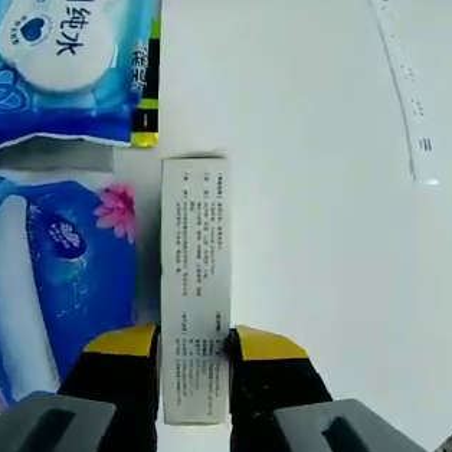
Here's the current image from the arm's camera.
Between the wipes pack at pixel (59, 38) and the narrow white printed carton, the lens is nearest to the narrow white printed carton.
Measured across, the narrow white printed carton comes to 27 millimetres.
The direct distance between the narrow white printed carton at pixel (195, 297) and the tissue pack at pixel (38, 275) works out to 61 millimetres.
